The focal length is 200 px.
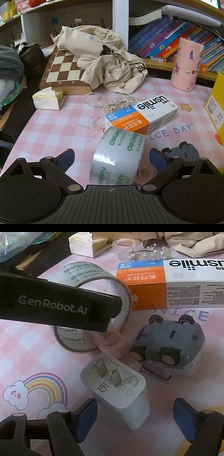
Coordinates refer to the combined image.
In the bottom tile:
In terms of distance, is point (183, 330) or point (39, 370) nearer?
point (183, 330)

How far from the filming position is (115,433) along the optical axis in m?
0.156

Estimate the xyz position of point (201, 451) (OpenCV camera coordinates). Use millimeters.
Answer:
(29, 36, 57)

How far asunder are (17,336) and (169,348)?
214 mm

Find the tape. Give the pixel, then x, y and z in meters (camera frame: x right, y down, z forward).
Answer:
[79,272], at (-0.029, -0.062, 0.169)

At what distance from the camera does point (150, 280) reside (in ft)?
0.693

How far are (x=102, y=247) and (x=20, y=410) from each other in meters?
0.323

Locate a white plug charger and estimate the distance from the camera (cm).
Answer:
(120, 389), 12.6 cm

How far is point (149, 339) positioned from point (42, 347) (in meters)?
0.139

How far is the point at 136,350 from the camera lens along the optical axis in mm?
158

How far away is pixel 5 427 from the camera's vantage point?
7.4 centimetres

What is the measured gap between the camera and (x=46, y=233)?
40.7 centimetres

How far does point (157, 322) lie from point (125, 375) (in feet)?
0.213

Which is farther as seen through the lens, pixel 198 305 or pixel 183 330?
pixel 198 305

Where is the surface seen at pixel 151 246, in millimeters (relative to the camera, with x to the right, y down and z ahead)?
(71, -185, 348)

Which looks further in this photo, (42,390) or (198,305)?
(198,305)

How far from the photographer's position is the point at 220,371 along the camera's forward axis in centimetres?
16.8

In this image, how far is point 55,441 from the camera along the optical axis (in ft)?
0.224

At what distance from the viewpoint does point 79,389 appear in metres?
0.191
